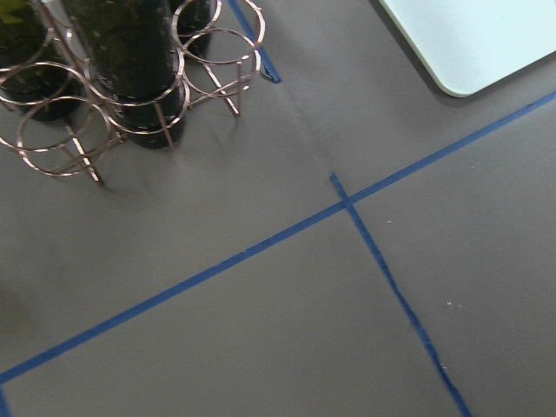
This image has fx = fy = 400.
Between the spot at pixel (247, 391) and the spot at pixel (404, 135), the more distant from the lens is the spot at pixel (404, 135).
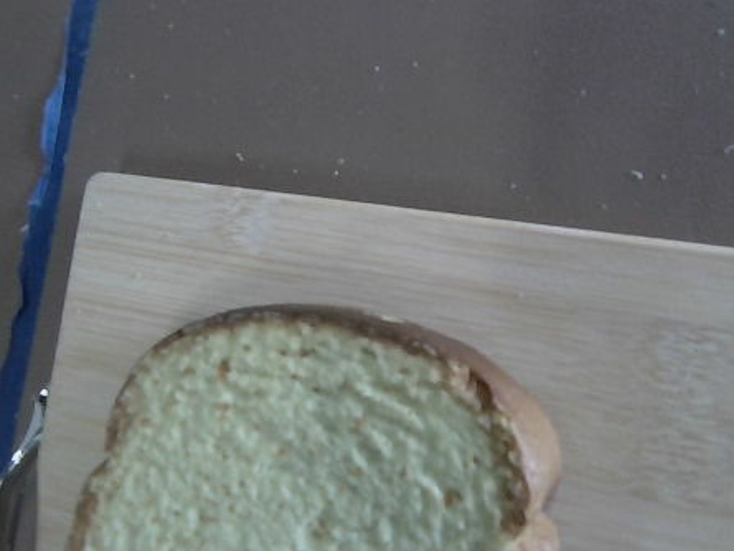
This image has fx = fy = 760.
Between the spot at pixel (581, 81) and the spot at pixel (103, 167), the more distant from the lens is the spot at pixel (103, 167).
